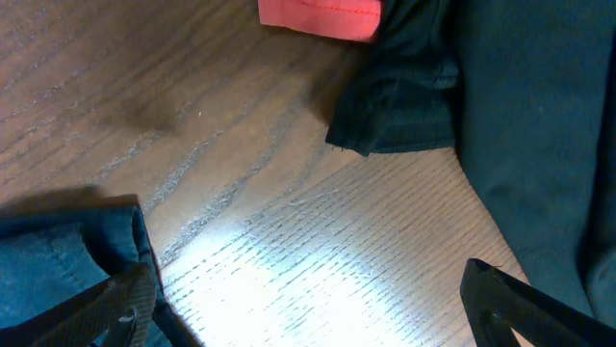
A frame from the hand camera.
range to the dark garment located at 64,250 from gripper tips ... 4.8 inches
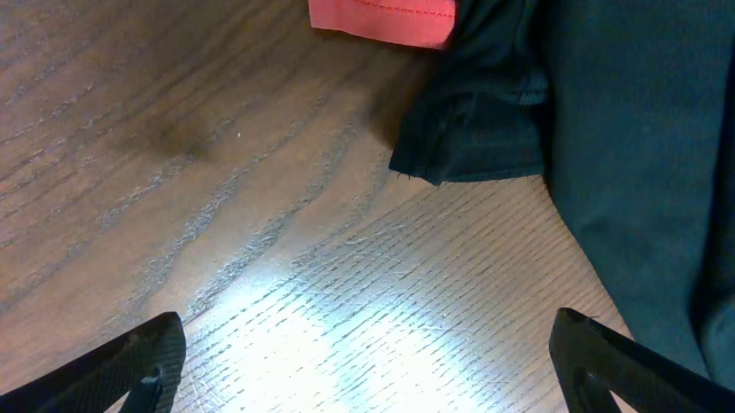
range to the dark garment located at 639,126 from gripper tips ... 5.9 inches
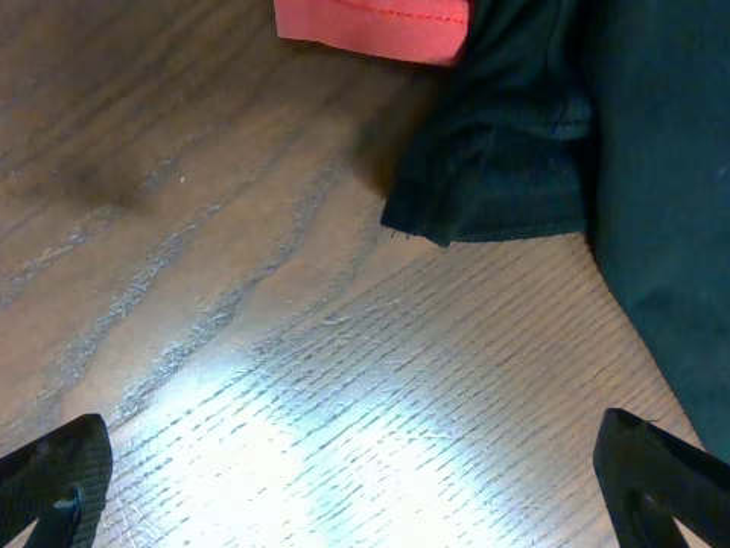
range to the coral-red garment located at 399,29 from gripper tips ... 4.5 inches
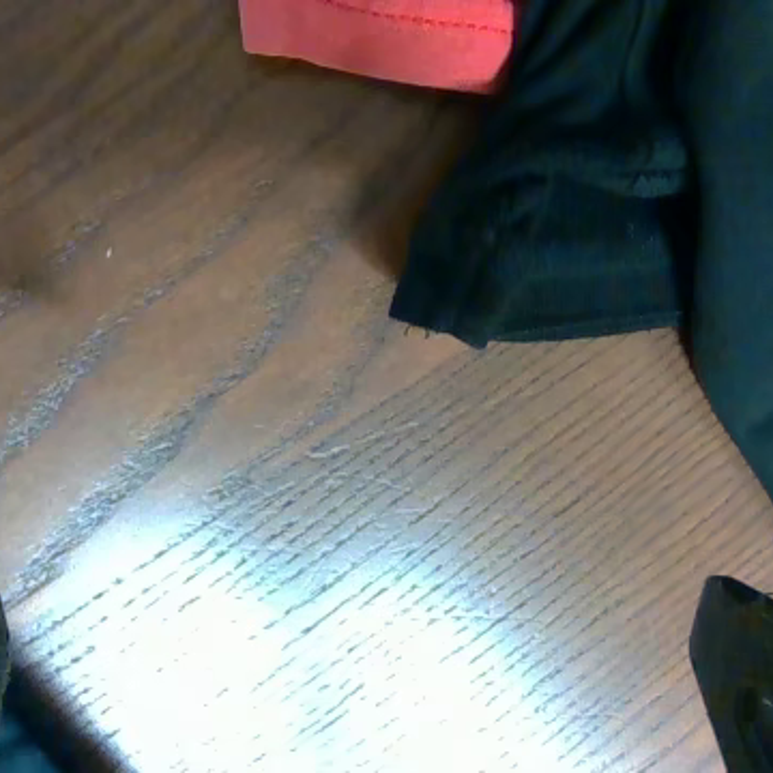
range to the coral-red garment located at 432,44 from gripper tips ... 4.5 inches
